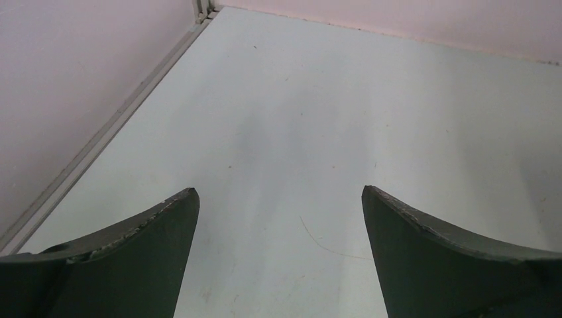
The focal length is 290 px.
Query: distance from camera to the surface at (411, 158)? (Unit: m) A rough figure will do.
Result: 0.33
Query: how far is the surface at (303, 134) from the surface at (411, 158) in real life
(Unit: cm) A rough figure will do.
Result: 13
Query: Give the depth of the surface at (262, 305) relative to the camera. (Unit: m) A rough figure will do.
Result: 0.23
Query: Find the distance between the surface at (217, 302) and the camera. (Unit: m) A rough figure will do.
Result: 0.23
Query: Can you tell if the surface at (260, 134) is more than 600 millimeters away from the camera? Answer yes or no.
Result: no
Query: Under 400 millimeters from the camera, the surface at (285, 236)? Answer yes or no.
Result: yes
